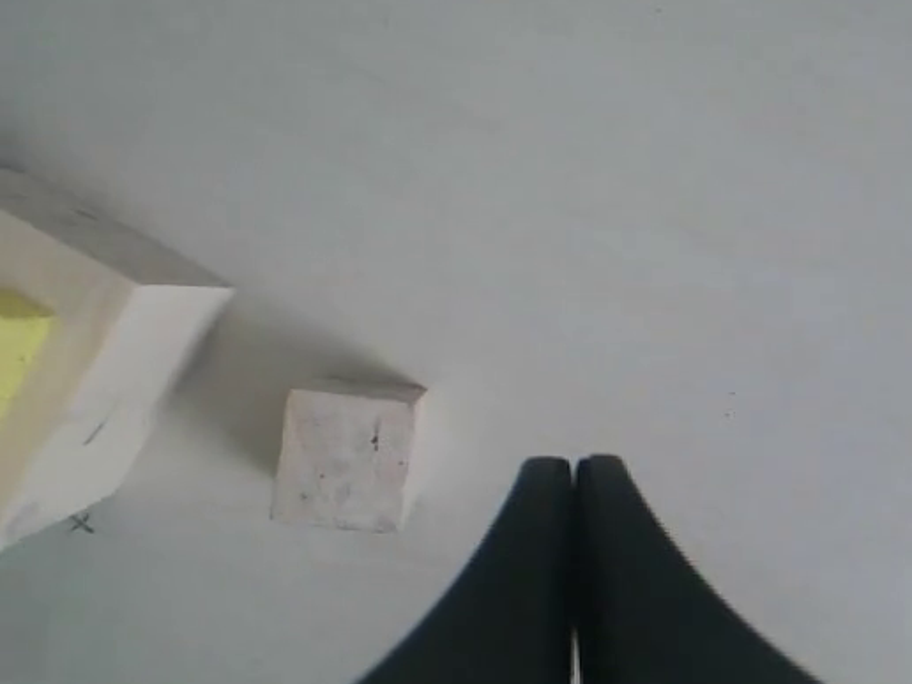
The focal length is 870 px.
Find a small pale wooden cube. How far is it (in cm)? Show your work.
Pixel: (347, 430)
Edge pixels: (284, 445), (410, 461)
Apparent span = sqrt((410 - 284)^2 + (461 - 445)^2) = 127 px
True span ≈ 3.7 cm
Distance from the camera = focal length * true span / apparent span = 870 * 3.7 / 127 = 25.3 cm
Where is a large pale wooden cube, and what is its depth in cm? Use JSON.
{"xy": [131, 306], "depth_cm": 22.7}
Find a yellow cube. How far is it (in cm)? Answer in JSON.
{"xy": [32, 319], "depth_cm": 21.2}
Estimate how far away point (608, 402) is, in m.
0.305
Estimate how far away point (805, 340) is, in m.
0.310
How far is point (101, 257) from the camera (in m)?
0.234
